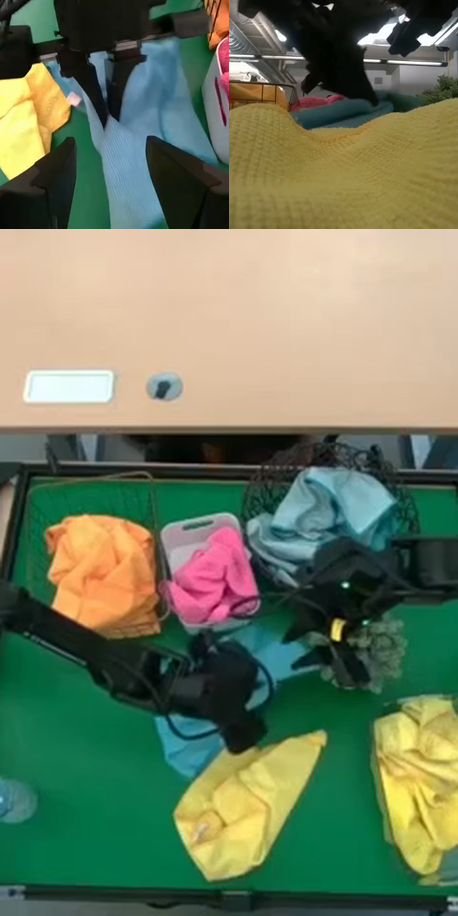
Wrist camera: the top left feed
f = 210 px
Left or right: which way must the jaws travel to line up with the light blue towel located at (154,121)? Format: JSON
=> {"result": "right"}
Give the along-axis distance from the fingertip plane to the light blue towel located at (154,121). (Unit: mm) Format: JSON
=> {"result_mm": 166}
